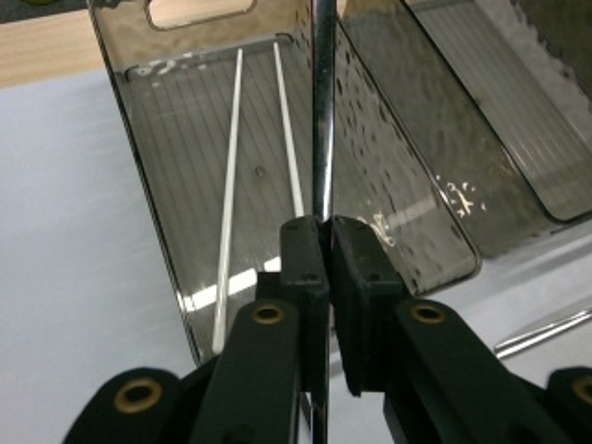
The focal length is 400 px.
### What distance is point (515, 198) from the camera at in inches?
9.7

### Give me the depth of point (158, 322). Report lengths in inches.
10.1

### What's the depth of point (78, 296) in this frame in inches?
10.1

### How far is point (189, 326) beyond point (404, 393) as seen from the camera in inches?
4.5

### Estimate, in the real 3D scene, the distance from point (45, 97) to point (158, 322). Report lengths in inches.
8.0

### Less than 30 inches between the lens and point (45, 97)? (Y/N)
Y.

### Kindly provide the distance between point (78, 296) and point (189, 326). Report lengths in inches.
4.6

